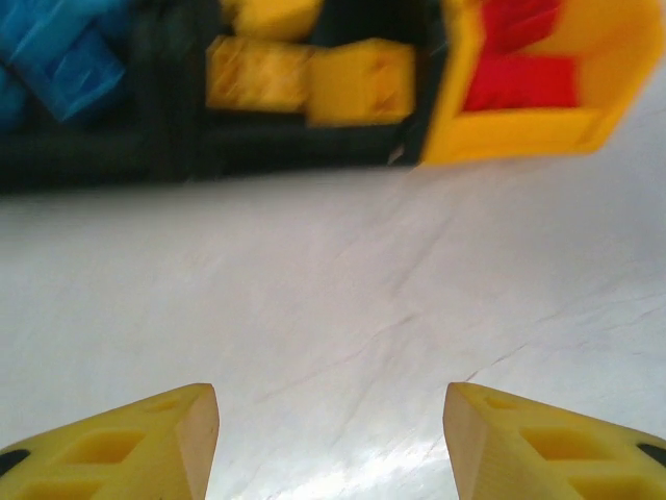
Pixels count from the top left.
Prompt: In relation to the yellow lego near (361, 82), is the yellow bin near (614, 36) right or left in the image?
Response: right

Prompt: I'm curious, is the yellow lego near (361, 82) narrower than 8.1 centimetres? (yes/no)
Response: yes

